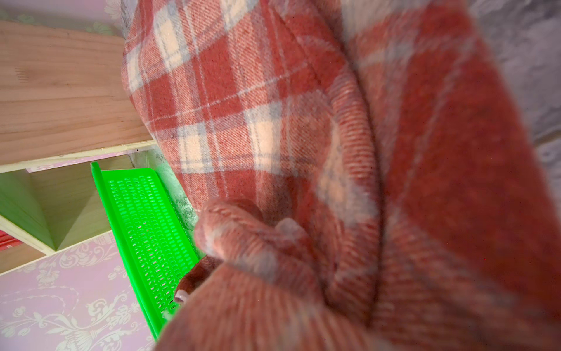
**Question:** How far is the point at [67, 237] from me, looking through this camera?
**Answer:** 47.4 centimeters

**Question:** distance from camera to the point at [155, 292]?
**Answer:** 26.8 centimeters

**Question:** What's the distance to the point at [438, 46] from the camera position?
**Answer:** 6.8 centimeters

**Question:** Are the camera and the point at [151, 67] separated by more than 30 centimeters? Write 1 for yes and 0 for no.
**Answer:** 0

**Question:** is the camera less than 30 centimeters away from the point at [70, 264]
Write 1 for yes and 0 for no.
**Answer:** 0

